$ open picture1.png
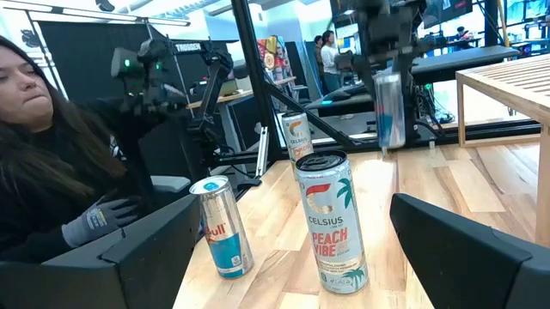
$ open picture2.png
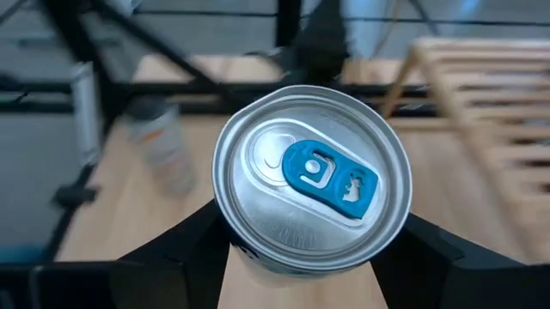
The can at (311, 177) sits 75 mm from the camera.
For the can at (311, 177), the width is 54 mm.
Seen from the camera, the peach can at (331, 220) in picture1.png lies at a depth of 283 mm.
